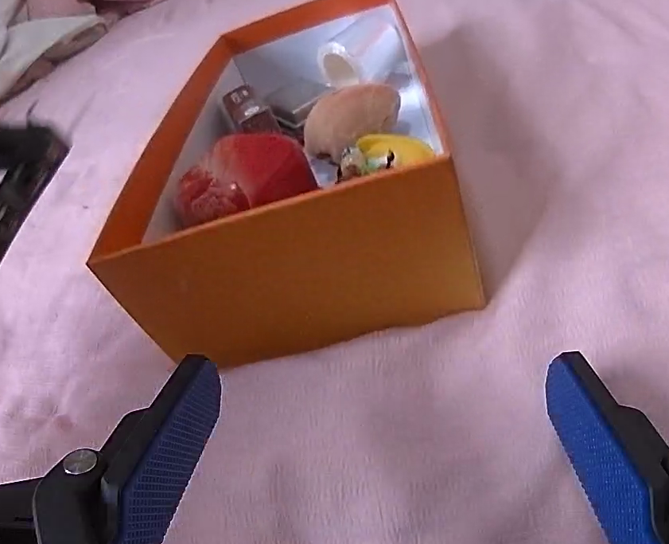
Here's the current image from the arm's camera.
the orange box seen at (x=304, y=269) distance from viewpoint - 158 mm
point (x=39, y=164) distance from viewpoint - 217 mm
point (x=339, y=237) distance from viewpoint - 148 mm
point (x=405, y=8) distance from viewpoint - 414 mm
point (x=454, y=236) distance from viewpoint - 148 mm
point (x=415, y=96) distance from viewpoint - 282 mm
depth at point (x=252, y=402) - 173 mm
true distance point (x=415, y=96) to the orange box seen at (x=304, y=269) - 173 mm
